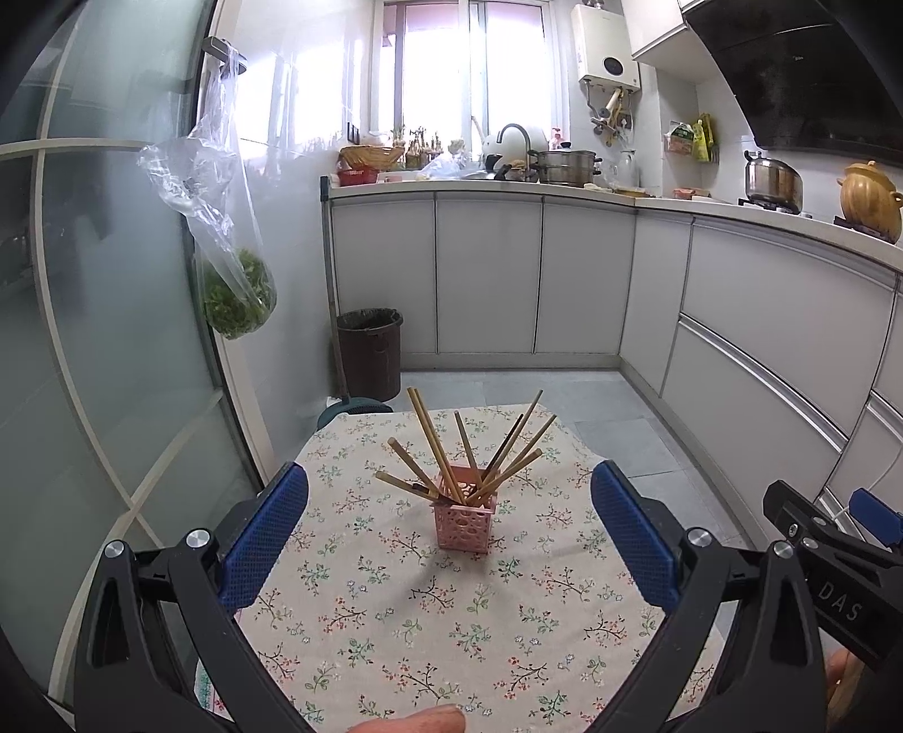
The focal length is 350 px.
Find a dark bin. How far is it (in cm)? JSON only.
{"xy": [371, 332], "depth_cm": 113.7}
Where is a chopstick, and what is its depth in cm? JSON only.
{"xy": [478, 482], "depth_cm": 44.1}
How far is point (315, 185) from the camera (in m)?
1.024
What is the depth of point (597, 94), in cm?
133.8
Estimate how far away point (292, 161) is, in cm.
83.0
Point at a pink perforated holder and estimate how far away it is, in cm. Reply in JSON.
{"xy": [462, 528], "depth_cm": 40.6}
